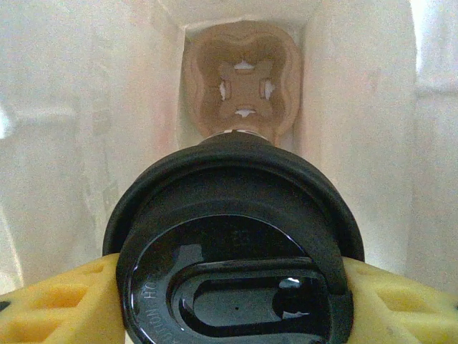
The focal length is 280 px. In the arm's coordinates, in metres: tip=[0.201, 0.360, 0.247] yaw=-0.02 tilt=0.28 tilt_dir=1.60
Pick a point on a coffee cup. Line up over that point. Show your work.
Coffee cup: at (236, 236)
Going straight down, the gripper lands at: (231, 272)
Error right in the picture ~ 0.002 m
Error up in the picture ~ 0.020 m
Picture right, in the arm's axes = (cos(yaw), sin(yaw)) = (cos(-0.02), sin(-0.02)) = (1.000, -0.020)
Picture up, in the arm's axes = (-sin(yaw), cos(yaw)) = (0.020, 1.000)
Move = error right * picture right + error up * picture up = 0.002 * (1.000, -0.020) + 0.020 * (0.020, 1.000) = (0.002, 0.020) m
Goal = tip + move = (0.201, 0.360) + (0.002, 0.020) = (0.203, 0.380) m
Distance to move = sqrt(0.002**2 + 0.020**2) = 0.02010 m
Lined up to begin with (within 0.02 m)? 0.02010 >= 0.02, so no
